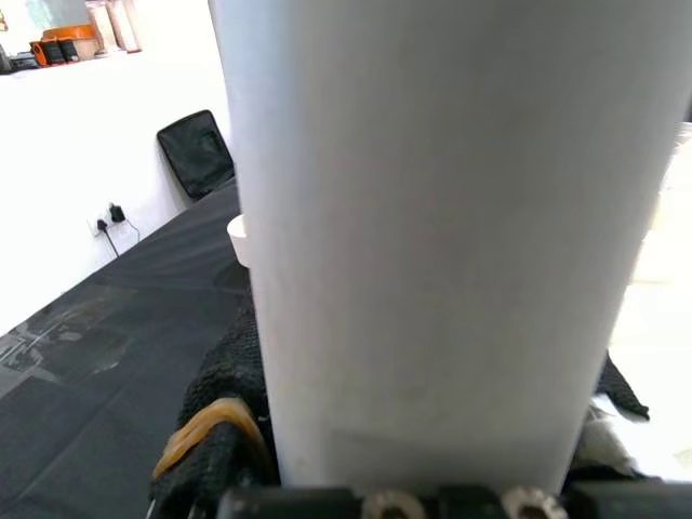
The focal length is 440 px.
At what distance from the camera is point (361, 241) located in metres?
0.051

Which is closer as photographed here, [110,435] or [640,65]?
[640,65]

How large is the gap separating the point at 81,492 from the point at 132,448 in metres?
0.028

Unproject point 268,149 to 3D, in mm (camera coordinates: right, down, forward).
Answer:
(-9, -13, 51)

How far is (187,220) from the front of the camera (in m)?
0.504

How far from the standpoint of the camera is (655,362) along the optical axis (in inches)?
8.78

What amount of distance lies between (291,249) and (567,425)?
0.157ft

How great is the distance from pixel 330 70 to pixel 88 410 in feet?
0.957

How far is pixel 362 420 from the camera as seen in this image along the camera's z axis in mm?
62

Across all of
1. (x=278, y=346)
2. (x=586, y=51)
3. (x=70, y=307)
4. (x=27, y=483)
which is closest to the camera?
(x=586, y=51)

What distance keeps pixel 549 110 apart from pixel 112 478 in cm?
26.1

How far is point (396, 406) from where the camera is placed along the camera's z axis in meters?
0.060

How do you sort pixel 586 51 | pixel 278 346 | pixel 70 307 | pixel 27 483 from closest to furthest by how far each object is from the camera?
1. pixel 586 51
2. pixel 278 346
3. pixel 27 483
4. pixel 70 307

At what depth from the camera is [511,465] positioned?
0.210 ft

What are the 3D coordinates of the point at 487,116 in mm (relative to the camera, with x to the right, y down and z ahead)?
(14, -14, 43)

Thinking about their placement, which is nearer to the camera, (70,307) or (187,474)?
(187,474)

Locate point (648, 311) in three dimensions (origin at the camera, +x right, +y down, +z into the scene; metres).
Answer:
(0.173, 0.031, 0.249)

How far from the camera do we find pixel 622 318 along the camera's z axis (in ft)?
0.816

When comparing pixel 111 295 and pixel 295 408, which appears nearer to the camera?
pixel 295 408

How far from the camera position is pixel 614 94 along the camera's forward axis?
43 mm

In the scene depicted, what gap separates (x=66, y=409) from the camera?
268 millimetres

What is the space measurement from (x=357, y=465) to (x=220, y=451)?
0.023 metres
